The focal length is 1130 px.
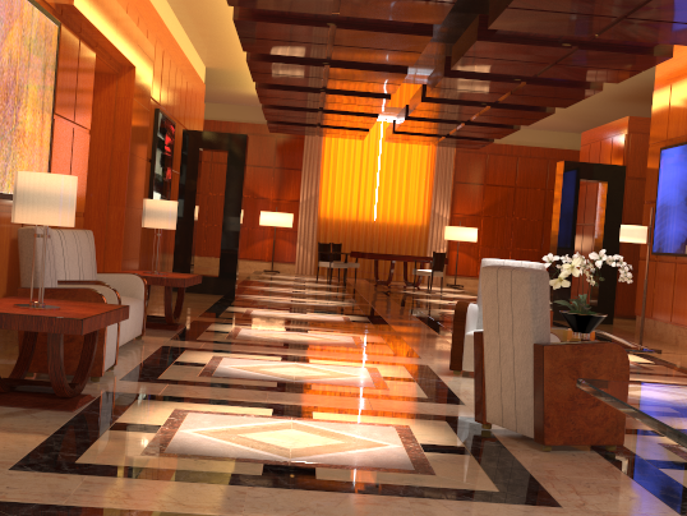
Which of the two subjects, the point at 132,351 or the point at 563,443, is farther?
the point at 132,351

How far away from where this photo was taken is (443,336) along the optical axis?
12.9 meters

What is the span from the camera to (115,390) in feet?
22.9

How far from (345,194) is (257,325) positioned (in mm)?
16573

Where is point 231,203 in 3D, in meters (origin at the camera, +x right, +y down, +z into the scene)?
(-1.72, -0.83, 17.40)

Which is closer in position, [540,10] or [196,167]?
[540,10]

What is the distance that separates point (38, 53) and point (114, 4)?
2582 mm

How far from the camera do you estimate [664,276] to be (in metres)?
14.9

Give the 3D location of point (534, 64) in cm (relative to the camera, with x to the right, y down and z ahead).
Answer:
(228, -231, 1353)

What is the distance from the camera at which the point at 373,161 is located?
29.0 m

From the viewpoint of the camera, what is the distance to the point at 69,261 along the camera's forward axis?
873 cm

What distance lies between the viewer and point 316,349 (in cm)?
1041

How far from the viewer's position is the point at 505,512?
4540mm

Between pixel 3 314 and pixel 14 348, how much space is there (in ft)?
10.2

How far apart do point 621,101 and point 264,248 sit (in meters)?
10.3

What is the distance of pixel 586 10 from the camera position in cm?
1033

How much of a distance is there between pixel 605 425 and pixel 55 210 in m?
3.17

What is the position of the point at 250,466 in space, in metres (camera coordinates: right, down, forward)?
(-0.41, 0.93, 5.05)

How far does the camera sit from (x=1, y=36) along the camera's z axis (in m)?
7.44

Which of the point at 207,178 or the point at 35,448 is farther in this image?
the point at 207,178

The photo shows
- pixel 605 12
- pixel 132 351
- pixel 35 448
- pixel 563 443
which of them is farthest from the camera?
pixel 605 12

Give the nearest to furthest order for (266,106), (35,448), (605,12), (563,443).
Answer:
(35,448) → (563,443) → (605,12) → (266,106)

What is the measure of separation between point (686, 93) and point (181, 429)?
10.6m
